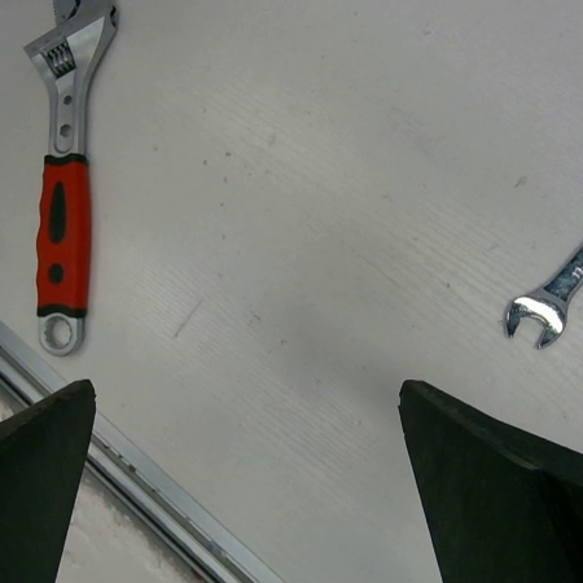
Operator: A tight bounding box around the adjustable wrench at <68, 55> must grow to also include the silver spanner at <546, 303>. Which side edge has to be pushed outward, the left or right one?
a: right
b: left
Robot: a
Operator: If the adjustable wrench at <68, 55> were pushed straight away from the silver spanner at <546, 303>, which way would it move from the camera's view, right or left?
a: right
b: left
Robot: b
